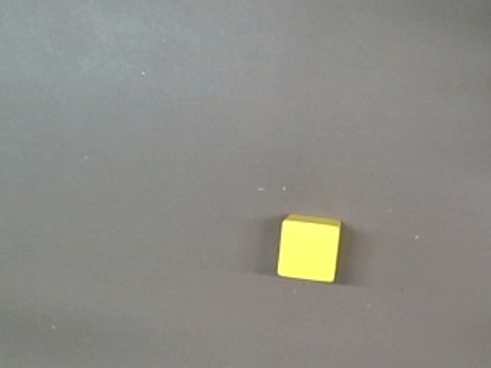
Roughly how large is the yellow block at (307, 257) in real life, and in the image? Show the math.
Real span ≈ 5.5 cm
Edges: (305, 280), (312, 217)
Span in pixels = √((312 - 305)² + (280 - 217)²) = 63 px
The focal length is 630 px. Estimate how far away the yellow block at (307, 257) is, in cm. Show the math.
Depth = focal length × real span / span in pixels = 630 × 5.5 / 63 = 55.0 cm
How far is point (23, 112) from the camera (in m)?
0.58
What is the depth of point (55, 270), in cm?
60.5
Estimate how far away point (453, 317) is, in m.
0.60
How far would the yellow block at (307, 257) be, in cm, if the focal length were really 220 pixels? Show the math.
Depth = focal length × real span / span in pixels = 220 × 5.5 / 63 = 19.2 cm
